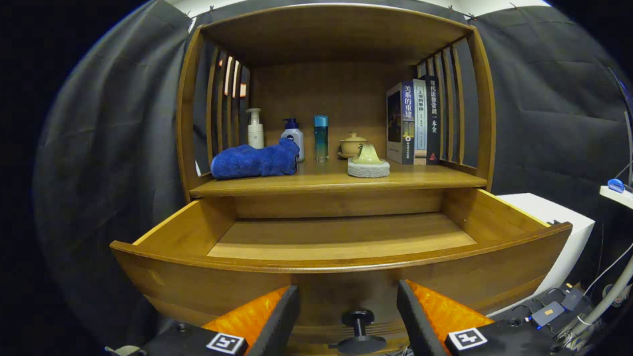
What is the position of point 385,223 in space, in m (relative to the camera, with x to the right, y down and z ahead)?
(0.142, 0.107, 0.428)

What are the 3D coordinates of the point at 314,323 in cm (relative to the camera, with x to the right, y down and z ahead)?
(-0.7, 13.9, 14.5)

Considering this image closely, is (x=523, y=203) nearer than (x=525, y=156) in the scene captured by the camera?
Yes

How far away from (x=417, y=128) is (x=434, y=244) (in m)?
0.325

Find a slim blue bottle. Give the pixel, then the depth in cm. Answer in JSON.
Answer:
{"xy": [321, 138], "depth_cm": 60.9}

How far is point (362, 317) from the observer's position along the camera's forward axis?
0.425 feet

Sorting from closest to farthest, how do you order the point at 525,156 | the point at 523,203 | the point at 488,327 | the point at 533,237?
the point at 488,327 → the point at 533,237 → the point at 523,203 → the point at 525,156

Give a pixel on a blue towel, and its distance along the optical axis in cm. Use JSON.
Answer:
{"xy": [255, 161], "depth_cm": 40.3}

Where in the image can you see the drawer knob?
(359, 332)

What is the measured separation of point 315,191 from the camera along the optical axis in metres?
0.335

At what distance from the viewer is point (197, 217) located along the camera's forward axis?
0.341 metres

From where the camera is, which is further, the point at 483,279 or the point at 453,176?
the point at 453,176

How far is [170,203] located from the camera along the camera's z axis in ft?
3.011

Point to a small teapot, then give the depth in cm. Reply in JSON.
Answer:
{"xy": [353, 144], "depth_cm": 59.0}

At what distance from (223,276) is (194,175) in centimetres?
29.2

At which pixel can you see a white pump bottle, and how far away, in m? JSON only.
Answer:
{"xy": [255, 129], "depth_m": 0.600}

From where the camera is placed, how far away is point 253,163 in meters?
0.403

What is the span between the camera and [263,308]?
10.3cm

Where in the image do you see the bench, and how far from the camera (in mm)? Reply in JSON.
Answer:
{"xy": [342, 182], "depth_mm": 344}

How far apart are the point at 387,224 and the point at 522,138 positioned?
1107 mm

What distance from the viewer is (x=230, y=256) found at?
0.341 metres

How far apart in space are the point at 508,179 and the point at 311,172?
114.2 cm

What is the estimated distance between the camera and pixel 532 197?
1.719 ft
